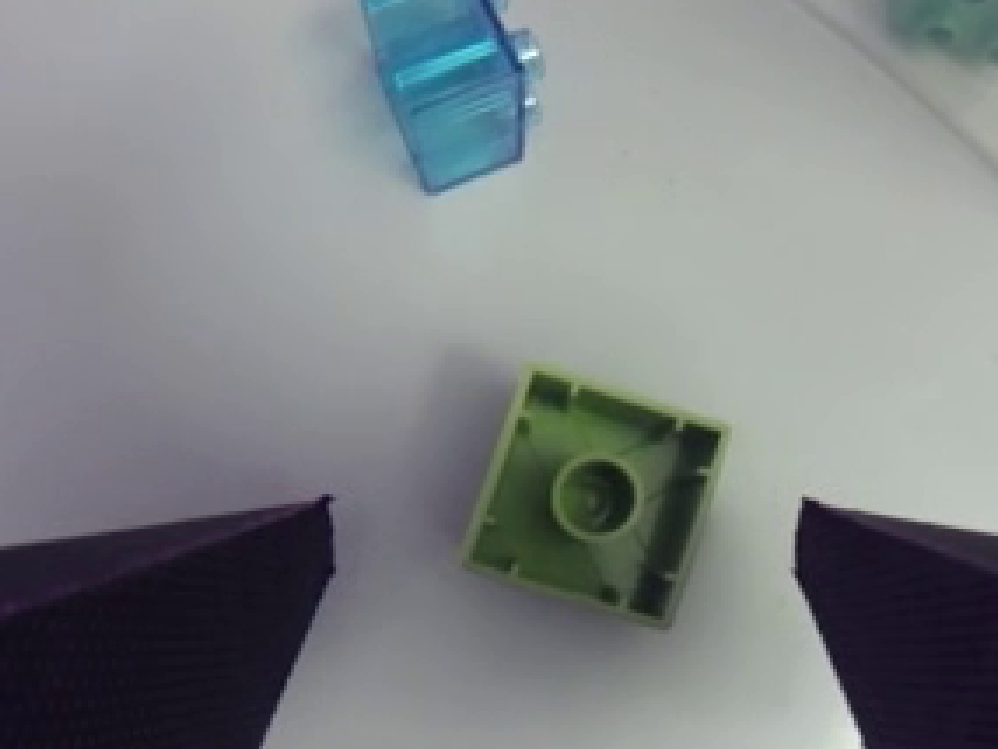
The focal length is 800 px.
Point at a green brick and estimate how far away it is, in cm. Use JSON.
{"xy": [611, 460], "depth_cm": 11.2}
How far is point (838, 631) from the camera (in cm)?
9.4
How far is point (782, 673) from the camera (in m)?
0.13
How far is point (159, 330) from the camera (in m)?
0.14
